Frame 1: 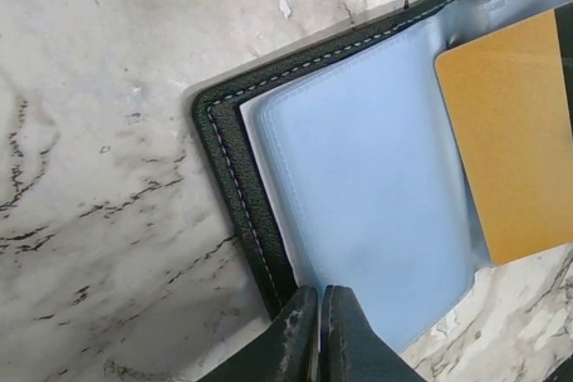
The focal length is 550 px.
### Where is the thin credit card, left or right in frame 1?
right

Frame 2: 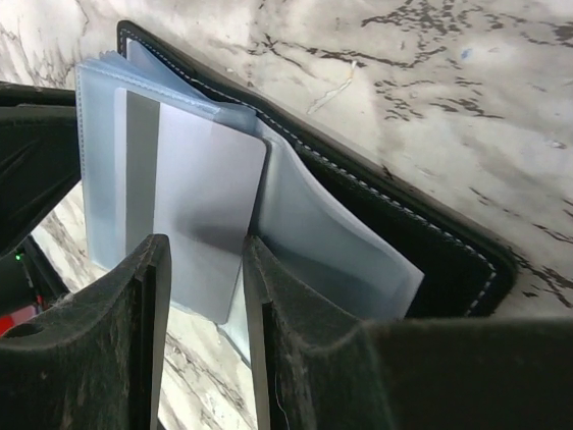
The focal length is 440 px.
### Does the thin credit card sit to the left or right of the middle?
left

